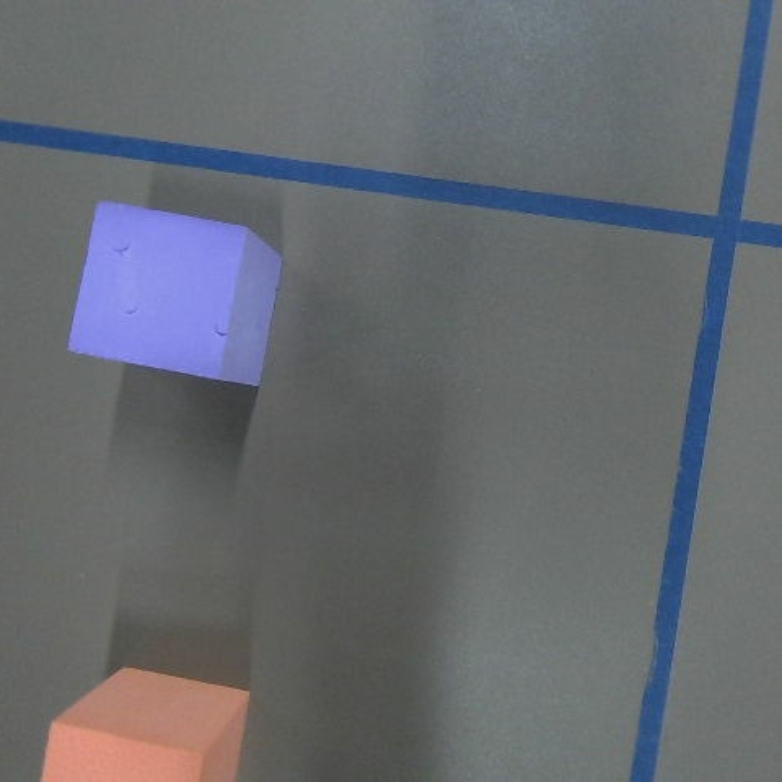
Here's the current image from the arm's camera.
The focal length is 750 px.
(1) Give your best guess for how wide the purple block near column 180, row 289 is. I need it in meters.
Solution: 0.079
